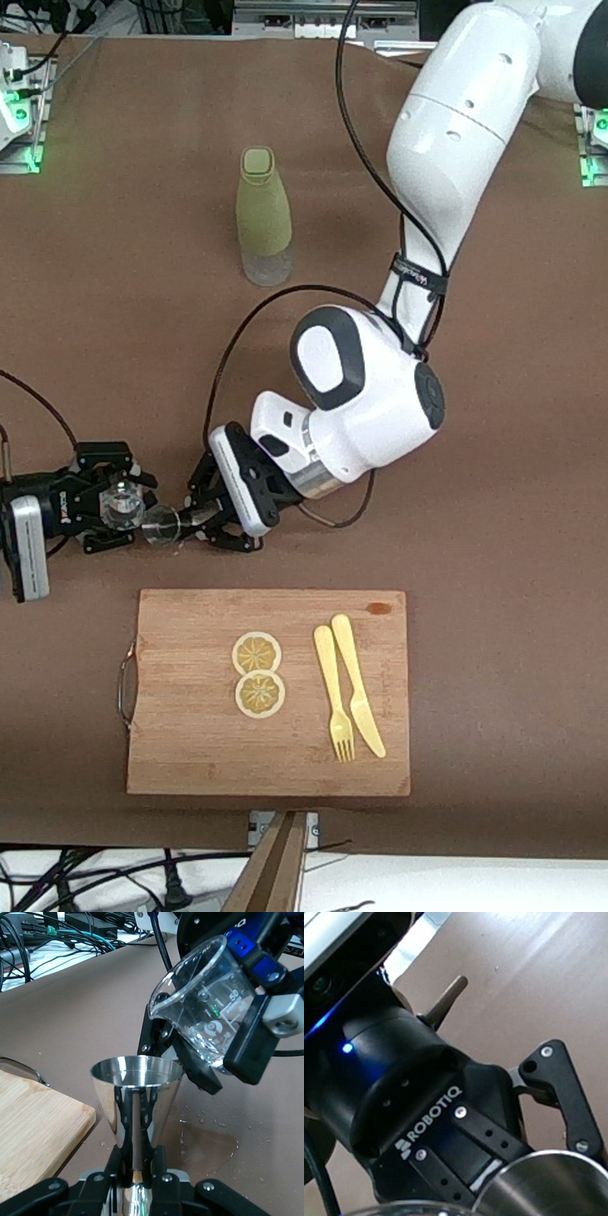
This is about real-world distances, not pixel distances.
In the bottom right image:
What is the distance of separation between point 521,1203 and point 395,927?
0.367ft

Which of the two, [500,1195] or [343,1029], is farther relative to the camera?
[343,1029]

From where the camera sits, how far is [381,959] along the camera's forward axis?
203 mm

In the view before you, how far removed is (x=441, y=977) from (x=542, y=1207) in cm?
90.0

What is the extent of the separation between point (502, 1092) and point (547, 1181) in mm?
54

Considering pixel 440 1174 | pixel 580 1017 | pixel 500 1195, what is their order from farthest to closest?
pixel 580 1017
pixel 440 1174
pixel 500 1195

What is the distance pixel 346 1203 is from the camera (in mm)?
666

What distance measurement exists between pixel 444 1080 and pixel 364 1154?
0.048 metres

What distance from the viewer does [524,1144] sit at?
0.195 m

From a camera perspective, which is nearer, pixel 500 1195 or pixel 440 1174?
pixel 500 1195

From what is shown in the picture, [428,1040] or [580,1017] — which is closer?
[428,1040]

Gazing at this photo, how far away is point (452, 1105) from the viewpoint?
219 mm

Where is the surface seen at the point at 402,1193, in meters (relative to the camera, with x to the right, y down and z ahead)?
(-0.024, 0.057, 0.218)

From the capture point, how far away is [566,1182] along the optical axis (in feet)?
0.539

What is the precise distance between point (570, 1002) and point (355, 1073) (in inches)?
13.55

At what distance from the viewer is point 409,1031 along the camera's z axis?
22.2 centimetres

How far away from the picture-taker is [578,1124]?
190 millimetres

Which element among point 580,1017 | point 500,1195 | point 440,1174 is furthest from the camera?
point 580,1017

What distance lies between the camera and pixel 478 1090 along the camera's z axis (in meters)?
0.219

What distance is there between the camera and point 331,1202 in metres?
0.256

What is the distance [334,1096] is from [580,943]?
442mm

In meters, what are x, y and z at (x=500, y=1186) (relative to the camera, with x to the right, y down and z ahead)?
(0.015, 0.043, 0.172)

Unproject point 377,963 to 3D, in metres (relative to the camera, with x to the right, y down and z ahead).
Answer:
(-0.031, -0.039, 0.203)
